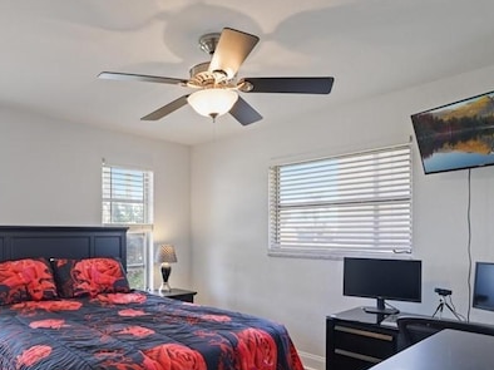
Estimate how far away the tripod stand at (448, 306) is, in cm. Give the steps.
Opposite edges: (432, 316), (462, 316)
Real size ~ 23.4 cm
Apparent size = 462 - 432 = 30 px
Focal length ~ 400 px
Distance from the camera = focal length * real size / apparent size = 400 * 23.4 / 30 = 312.0 cm
